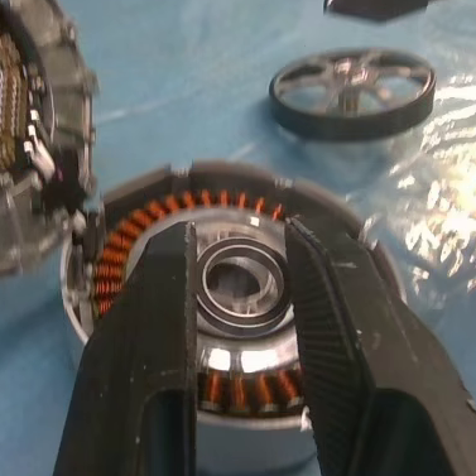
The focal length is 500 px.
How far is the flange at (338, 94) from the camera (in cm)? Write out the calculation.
Actual size ~ 7.8 cm
Edge pixels: (269, 94), (433, 94)
Size in the image = 433 - 269 = 164 px
Distance from the camera = focal length * actual size / size in the image = 500 * 7.8 / 164 = 23.8 cm
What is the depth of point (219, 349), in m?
0.122
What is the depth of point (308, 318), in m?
0.078
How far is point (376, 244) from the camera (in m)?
0.148
